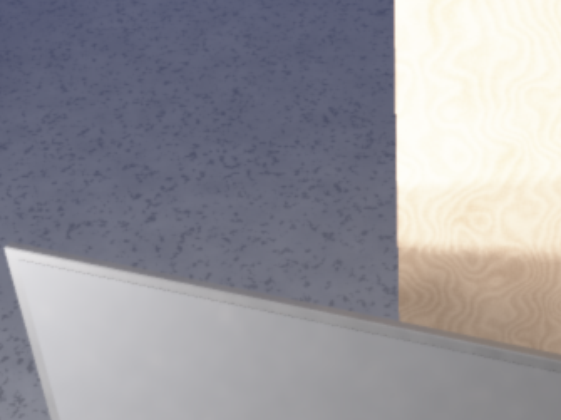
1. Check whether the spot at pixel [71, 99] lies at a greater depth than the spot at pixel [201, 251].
yes
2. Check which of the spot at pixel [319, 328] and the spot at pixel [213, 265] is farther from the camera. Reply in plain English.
The farther one is the spot at pixel [213, 265].
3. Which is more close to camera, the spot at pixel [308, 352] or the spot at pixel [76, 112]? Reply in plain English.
The spot at pixel [308, 352], by the look of it.
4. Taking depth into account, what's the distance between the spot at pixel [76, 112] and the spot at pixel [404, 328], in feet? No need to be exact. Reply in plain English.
4 feet or so.
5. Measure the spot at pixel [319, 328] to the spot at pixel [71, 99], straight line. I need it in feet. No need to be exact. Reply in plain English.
About 4 feet apart.
